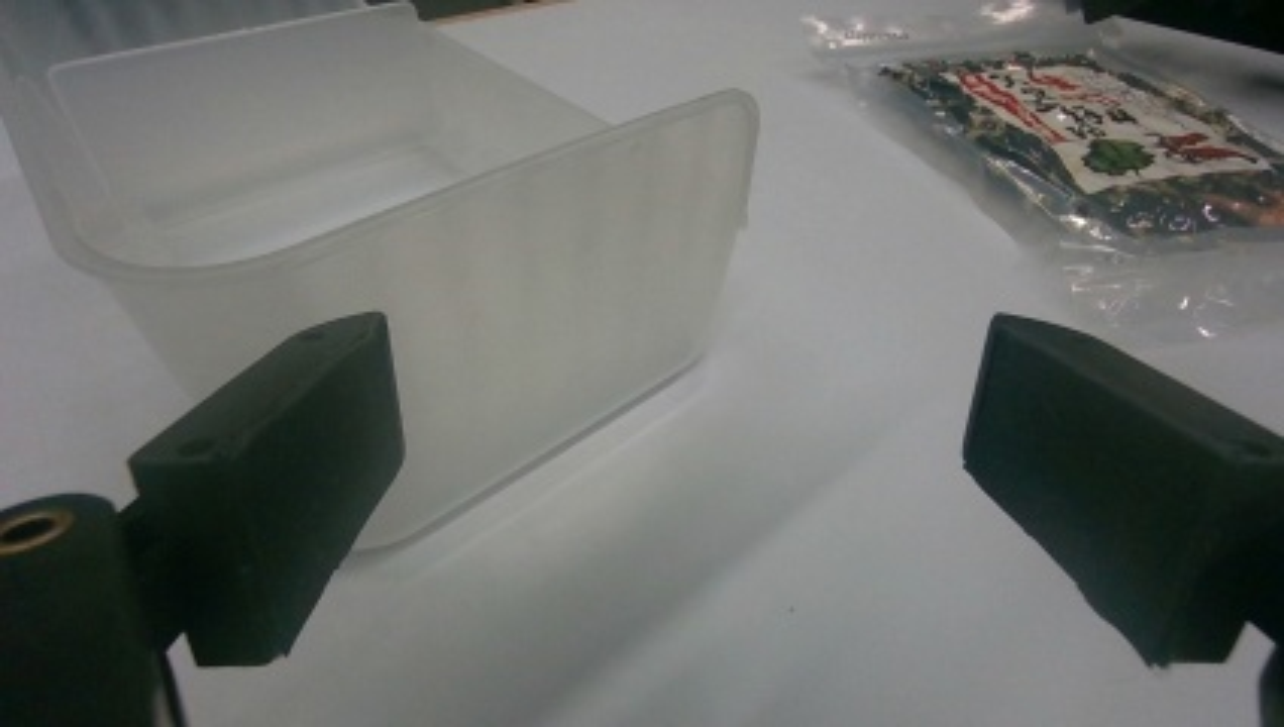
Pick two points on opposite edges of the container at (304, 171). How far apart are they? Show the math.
Physical size ~ 13.5 cm
Edges: (90, 273), (723, 278)
Apparent size = sqrt((723 - 90)**2 + (278 - 273)**2) = 633 px
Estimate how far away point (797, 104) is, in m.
0.367
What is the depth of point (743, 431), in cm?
19.2
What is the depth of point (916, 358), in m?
0.219
